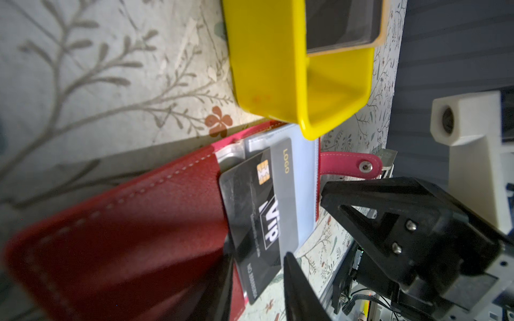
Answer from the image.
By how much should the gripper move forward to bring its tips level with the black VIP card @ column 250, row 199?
Around 1.4 centimetres to go.
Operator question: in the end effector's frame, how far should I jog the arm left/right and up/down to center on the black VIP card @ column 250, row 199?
You'd move 0.2 centimetres to the left and 2.9 centimetres up.
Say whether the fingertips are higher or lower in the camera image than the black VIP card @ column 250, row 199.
The fingertips are lower in the camera image.
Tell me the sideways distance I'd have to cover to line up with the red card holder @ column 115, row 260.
About 4.3 centimetres to the left, I think.
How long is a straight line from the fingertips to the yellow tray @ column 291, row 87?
8.2 centimetres from the fingertips.
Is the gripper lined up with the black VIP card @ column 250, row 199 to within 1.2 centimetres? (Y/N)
N
